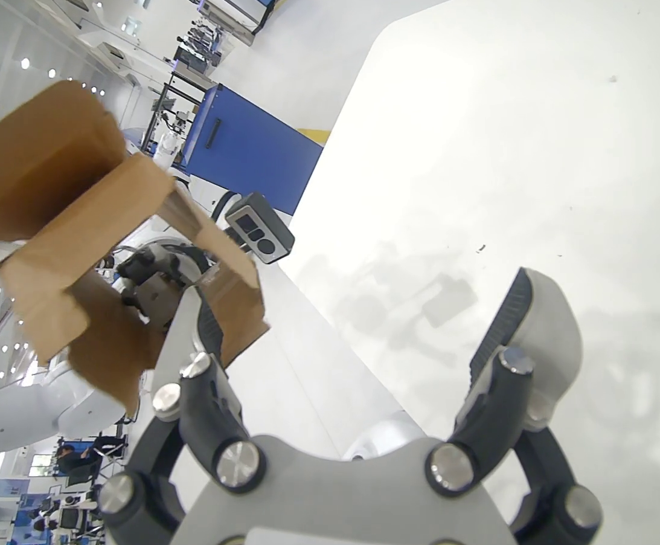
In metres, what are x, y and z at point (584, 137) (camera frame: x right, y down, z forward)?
(0.253, -0.134, 0.268)

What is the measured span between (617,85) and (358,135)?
0.402 metres

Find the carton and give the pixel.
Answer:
(128, 255)

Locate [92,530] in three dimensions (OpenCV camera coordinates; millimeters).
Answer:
(-3373, 3667, 3907)

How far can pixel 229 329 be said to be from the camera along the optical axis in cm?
16.9

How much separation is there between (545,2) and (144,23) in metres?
6.886

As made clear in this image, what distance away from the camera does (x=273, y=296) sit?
216.0 centimetres

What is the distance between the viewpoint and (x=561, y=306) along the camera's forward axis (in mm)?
76

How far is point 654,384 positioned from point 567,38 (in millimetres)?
369

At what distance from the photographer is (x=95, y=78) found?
5084 mm

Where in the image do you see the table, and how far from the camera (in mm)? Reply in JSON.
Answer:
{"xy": [488, 116], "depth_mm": 359}

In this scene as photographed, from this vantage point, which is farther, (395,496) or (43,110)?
(43,110)

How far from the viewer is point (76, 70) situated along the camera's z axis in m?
4.955

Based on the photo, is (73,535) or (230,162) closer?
(230,162)

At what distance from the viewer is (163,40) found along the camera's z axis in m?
4.941

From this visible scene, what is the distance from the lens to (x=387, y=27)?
603 mm

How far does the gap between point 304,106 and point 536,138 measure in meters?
2.659

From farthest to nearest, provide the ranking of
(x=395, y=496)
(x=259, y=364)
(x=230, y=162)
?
(x=259, y=364)
(x=230, y=162)
(x=395, y=496)

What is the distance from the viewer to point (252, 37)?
15.977ft
